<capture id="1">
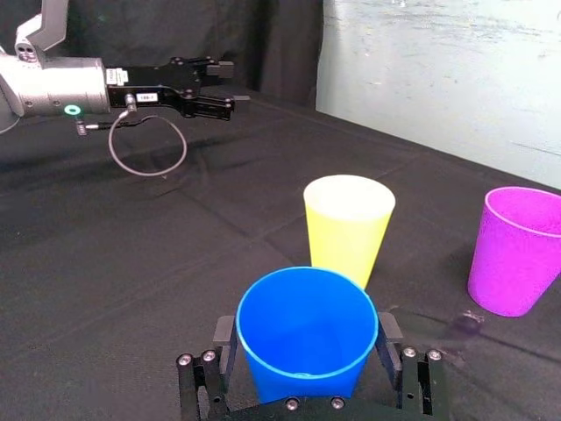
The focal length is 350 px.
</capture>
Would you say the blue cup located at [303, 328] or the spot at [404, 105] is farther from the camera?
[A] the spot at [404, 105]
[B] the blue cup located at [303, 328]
A

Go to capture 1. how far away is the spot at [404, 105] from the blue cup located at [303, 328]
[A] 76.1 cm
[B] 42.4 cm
A

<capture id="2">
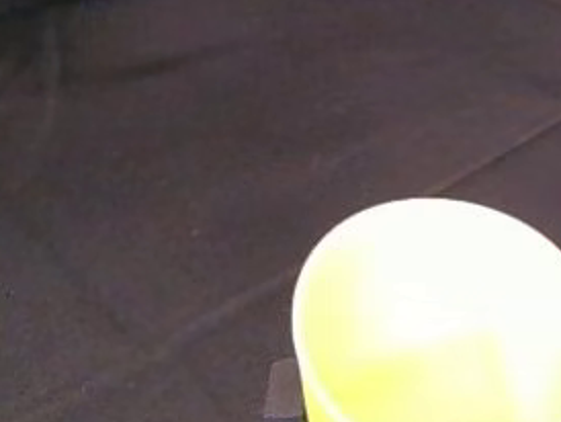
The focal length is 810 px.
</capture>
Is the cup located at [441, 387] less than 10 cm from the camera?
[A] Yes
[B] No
B

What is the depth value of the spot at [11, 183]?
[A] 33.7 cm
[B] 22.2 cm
A

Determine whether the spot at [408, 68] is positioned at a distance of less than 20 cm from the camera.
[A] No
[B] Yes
A

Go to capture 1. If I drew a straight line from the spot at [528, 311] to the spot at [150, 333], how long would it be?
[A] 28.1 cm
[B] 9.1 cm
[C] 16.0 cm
A

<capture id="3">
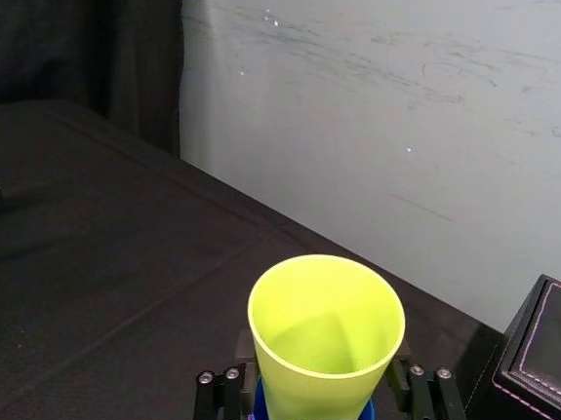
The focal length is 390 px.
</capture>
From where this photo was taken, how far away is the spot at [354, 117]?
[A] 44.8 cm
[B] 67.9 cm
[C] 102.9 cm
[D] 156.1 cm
B

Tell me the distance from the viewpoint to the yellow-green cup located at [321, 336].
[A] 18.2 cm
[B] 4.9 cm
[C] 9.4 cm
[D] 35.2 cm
A

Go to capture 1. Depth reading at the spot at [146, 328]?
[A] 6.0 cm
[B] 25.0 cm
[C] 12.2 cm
B

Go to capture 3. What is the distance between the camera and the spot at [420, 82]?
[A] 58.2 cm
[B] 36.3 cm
A

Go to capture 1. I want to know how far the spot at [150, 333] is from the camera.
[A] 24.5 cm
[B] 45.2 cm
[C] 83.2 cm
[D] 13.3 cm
A

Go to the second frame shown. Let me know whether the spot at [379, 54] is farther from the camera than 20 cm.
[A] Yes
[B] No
A

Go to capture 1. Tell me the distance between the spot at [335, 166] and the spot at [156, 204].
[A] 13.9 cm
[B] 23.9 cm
B

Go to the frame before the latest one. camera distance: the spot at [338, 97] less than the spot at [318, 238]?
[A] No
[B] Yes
A

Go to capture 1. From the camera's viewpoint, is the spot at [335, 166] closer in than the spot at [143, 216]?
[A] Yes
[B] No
B

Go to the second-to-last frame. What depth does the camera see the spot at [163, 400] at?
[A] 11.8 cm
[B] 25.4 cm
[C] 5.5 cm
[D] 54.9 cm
B

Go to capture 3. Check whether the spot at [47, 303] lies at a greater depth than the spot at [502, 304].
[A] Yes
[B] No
B

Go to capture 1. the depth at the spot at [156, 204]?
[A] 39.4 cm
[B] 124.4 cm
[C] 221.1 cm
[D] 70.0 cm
A

